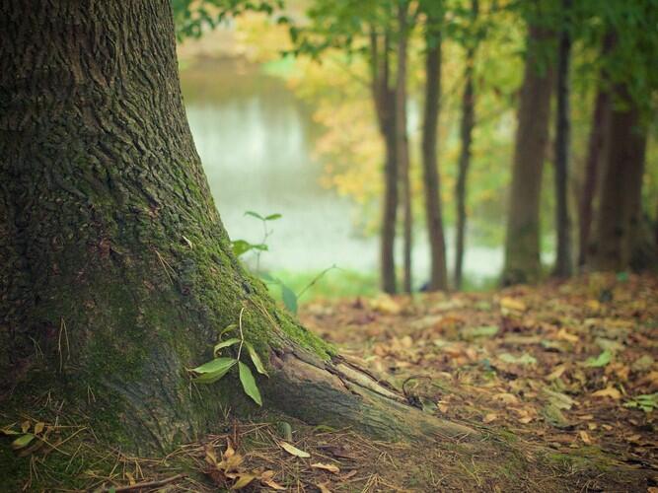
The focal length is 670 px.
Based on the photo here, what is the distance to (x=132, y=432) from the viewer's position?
2260 mm

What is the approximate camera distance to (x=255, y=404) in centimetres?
249

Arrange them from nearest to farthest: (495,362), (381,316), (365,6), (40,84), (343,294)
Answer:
(40,84) < (495,362) < (381,316) < (365,6) < (343,294)

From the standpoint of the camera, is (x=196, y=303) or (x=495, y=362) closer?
(x=196, y=303)

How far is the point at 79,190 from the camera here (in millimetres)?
2299

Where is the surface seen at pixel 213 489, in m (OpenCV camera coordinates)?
(-0.38, 0.79, 2.20)

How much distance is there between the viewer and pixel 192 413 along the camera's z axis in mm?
2369

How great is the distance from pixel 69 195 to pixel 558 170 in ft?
21.0

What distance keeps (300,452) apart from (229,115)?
2228 centimetres

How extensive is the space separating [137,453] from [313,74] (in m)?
14.5

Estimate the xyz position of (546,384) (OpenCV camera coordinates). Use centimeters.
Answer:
(112, 71, 347)

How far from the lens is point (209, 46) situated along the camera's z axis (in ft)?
74.0

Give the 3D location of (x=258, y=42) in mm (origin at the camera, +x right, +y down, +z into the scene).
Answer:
(-1437, -4180, 13820)

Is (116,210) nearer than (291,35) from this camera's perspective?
Yes

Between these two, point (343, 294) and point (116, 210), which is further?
point (343, 294)

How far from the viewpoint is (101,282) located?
2.29 meters

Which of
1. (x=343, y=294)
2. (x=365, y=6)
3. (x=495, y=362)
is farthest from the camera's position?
(x=343, y=294)

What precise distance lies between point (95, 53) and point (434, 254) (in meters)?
7.78

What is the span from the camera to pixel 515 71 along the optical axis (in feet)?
44.0

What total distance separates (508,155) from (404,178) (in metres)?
8.43

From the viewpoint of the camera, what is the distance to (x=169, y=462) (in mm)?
2248

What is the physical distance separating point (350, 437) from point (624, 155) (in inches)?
271

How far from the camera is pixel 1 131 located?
7.42 feet
